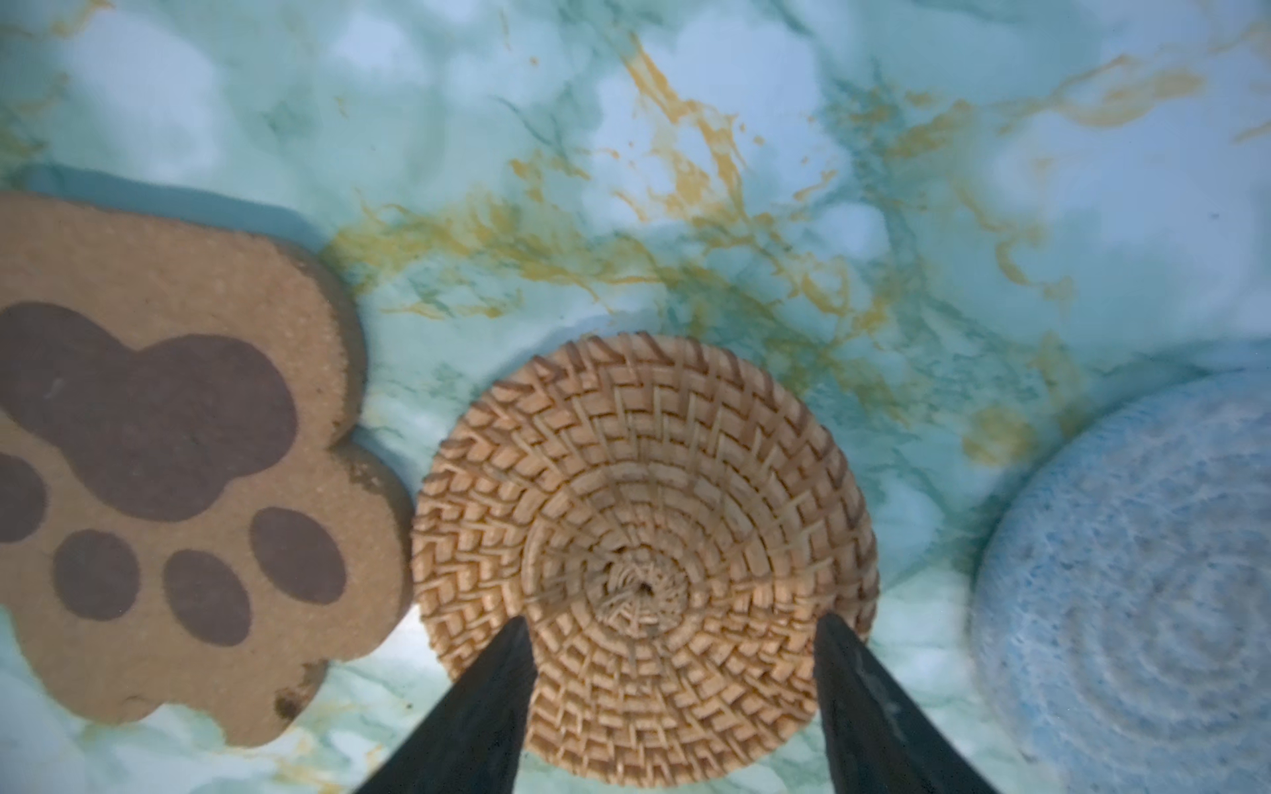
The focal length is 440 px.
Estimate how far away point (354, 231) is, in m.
0.094
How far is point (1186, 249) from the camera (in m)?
0.090
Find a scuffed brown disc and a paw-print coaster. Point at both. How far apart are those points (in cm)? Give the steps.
Scuffed brown disc: at (642, 503), depth ≈ 9.8 cm
Paw-print coaster: at (205, 525), depth ≈ 10.1 cm
Difference across the image ≈ 10.1 cm
Depth difference = 10.1 - 9.8 = 0.3 cm
Straight-line distance = sqrt(difference across the image^2 + depth difference^2) = sqrt(10.1^2 + 0.3^2) = 10.1 cm
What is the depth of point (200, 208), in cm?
9.4
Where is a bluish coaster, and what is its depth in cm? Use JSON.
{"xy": [1123, 588], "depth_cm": 9.8}
